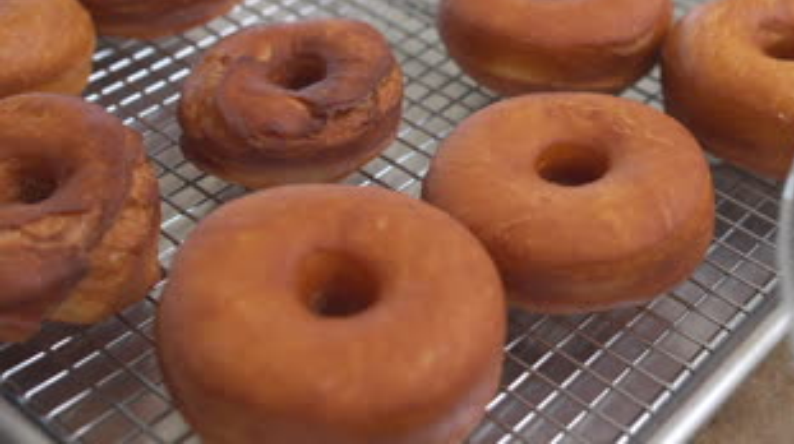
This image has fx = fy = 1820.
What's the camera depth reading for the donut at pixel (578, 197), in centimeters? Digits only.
57.0
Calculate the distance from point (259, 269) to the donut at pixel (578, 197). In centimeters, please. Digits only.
10.4
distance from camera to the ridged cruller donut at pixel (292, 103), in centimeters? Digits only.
60.0
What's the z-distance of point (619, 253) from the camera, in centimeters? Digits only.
56.2
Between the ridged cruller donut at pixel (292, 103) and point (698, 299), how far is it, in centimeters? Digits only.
14.8
